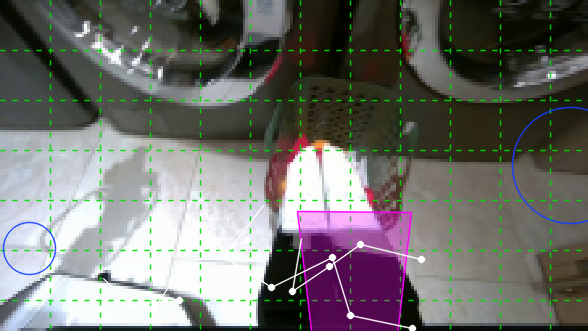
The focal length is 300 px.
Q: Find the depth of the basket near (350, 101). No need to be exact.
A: 80 cm
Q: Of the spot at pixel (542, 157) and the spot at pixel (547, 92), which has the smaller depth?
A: the spot at pixel (547, 92)
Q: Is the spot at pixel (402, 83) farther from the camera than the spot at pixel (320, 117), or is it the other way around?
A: the spot at pixel (320, 117)
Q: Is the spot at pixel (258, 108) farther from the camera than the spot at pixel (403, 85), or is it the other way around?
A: the spot at pixel (258, 108)
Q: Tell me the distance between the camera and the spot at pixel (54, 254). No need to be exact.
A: 81 cm
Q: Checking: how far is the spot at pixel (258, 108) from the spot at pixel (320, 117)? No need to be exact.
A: 18 cm
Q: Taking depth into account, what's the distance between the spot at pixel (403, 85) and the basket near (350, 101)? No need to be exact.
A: 14 cm
